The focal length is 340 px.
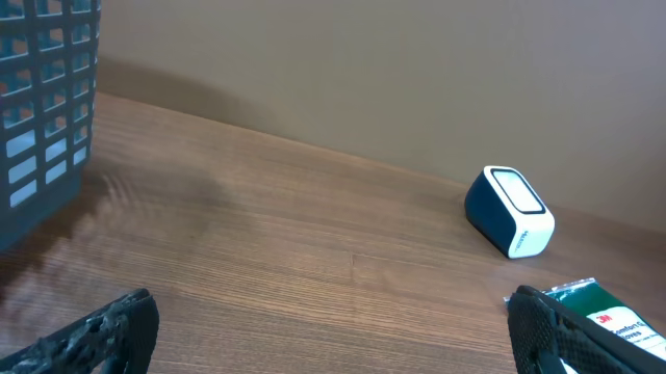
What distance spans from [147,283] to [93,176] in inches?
7.12

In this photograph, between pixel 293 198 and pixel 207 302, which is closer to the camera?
pixel 207 302

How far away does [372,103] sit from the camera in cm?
59.1

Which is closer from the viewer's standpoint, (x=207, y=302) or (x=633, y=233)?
(x=207, y=302)

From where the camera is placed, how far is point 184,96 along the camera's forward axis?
22.87 inches

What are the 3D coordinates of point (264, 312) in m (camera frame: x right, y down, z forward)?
(-0.059, 0.106, 0.289)

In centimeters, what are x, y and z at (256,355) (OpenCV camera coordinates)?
(-5.9, 12.7, 25.4)

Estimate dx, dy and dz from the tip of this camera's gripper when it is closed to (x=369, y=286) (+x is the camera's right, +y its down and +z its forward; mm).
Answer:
(38, 68, 256)

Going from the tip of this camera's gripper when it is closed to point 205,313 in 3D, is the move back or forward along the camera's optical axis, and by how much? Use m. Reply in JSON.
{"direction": "forward", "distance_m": 0.177}

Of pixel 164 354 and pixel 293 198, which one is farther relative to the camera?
pixel 293 198

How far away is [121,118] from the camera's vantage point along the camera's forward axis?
51.1 cm

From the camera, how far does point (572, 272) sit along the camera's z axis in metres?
0.48

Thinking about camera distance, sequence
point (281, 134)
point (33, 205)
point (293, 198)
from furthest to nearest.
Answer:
1. point (281, 134)
2. point (293, 198)
3. point (33, 205)

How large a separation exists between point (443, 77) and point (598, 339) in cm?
56.2

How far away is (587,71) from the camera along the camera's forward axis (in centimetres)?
56.5

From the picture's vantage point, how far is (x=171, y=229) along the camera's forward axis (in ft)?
1.12

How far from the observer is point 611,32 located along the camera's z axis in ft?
1.76

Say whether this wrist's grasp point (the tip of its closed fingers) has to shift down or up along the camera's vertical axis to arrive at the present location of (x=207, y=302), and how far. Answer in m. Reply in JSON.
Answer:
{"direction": "down", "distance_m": 0.062}

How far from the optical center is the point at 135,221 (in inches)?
13.30

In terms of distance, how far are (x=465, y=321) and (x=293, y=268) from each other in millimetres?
184

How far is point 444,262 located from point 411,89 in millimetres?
305

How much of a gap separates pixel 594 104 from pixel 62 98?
759 millimetres

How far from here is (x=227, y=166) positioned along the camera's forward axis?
477 mm

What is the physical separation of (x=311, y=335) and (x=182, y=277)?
12.4cm

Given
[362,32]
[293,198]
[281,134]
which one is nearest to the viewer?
[293,198]

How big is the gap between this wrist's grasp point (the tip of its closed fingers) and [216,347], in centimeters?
19.8

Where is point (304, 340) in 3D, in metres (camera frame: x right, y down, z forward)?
(-0.025, 0.125, 0.277)
